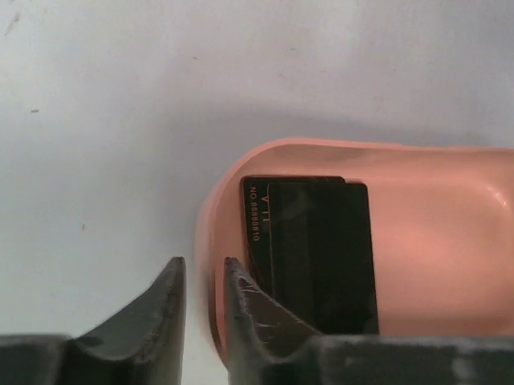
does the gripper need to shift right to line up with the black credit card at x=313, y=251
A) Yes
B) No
A
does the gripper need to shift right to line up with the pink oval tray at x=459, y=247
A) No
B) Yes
B
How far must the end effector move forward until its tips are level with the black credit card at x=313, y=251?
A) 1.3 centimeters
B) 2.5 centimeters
B
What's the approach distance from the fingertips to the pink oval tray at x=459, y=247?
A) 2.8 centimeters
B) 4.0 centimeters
B
